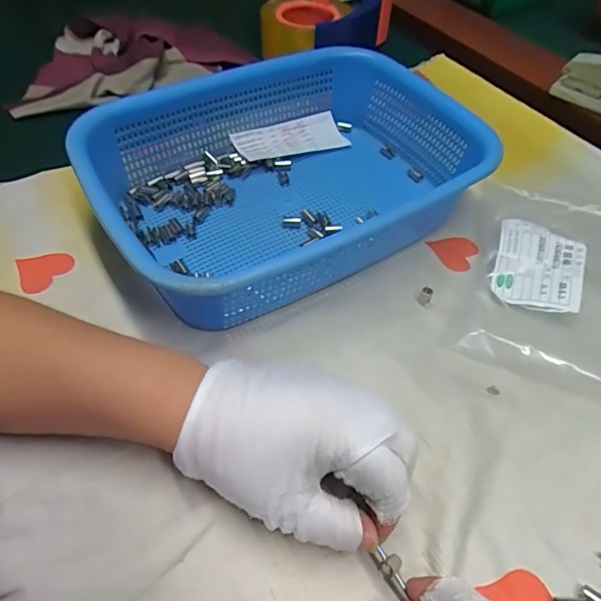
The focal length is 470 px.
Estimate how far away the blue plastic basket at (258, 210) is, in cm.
37.4
